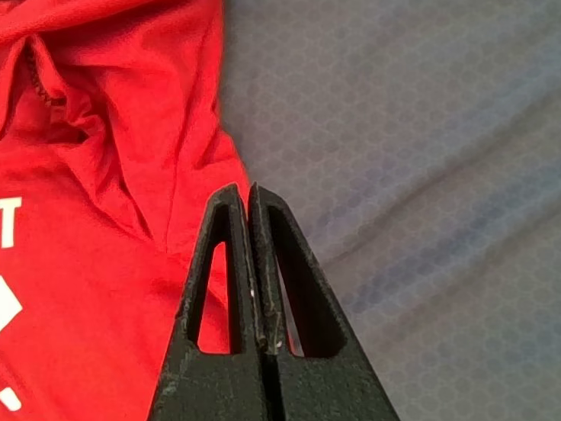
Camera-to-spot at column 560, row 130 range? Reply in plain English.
About 244 millimeters.
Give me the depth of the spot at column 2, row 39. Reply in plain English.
193 millimeters from the camera.
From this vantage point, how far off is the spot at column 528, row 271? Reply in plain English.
About 233 millimeters from the camera.
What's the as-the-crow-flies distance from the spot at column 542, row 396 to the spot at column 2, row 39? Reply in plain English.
Looks like 275 millimeters.
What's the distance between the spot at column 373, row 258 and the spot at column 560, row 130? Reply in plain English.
That's roughly 104 millimeters.
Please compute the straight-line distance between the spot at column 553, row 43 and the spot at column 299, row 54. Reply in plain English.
About 119 millimeters apart.
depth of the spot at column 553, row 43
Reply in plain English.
Depth: 251 millimeters.
